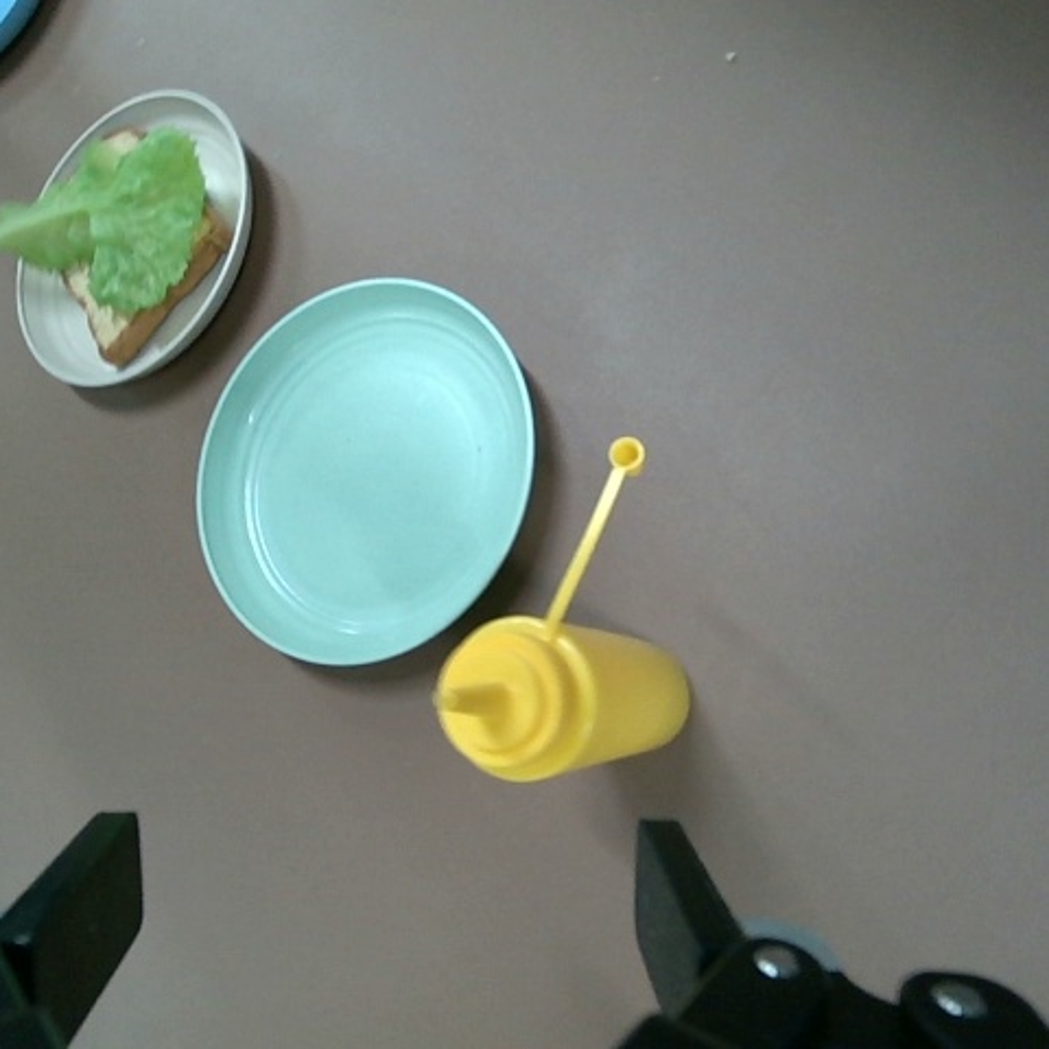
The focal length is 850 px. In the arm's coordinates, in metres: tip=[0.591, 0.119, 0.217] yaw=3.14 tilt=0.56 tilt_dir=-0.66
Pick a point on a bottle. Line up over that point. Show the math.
Bottle: pixel (567, 696)
Going straight down, the gripper lands at: (652, 764)
Gap right in the picture ≈ 0.010 m (as if seen from straight overhead; perspective puts the point's pixel left of the landing spot)
Gap up in the picture ≈ 0.027 m
Picture right, in the arm's axes = (cos(yaw), sin(yaw)) = (cos(3.14), sin(3.14)) = (-1.000, 0.002)
Picture up, in the arm's axes = (-sin(yaw), cos(yaw)) = (-0.002, -1.000)
Move = gap right * picture right + gap up * picture up = 0.010 * (-1.000, 0.002) + 0.027 * (-0.002, -1.000) = (-0.010, -0.027) m
New position = tip + move = (0.591, 0.119) + (-0.010, -0.027) = (0.581, 0.092) m
Length of the move = sqrt((-0.010)^2 + (-0.027)^2) = 0.029 m
Lined up to begin with (within 0.02 m)? 0.029 >= 0.02, so no
